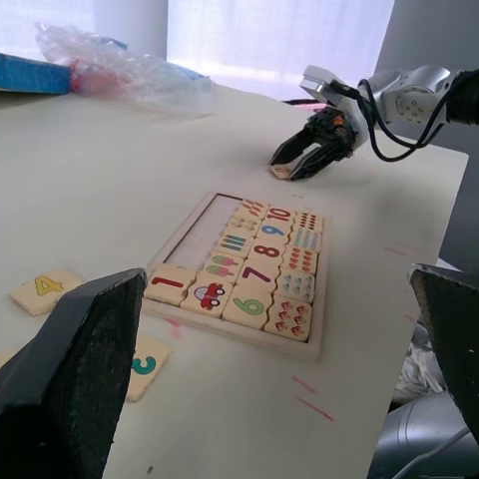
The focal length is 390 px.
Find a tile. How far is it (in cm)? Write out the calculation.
Pixel: (39, 293)
Edges: (23, 308), (66, 270)
Size in pixels = sqrt((66 - 23)**2 + (308 - 270)**2) = 57 px
True size ~ 3.7 cm
Depth = focal length * true size / size in pixels = 390 * 3.7 / 57 = 25.3 cm
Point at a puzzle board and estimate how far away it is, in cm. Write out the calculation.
Pixel: (239, 273)
Edges: (165, 243), (324, 289)
Size in pixels = sqrt((324 - 165)**2 + (289 - 243)**2) = 166 px
True size ~ 12.8 cm
Depth = focal length * true size / size in pixels = 390 * 12.8 / 166 = 30.1 cm
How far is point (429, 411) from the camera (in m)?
0.45
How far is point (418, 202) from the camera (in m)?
0.48
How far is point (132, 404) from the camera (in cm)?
18.9
